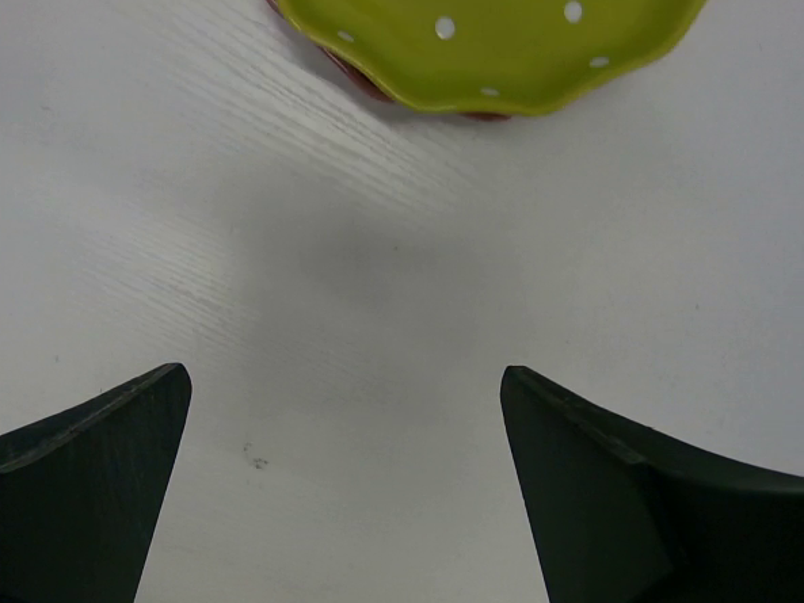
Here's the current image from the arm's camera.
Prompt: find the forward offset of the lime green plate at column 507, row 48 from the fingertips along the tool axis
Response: About 12.5 cm.

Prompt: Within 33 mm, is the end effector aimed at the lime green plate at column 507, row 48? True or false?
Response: false

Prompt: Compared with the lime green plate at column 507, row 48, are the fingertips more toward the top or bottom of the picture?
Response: Bottom.

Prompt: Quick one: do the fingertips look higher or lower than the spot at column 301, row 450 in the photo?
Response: Higher.

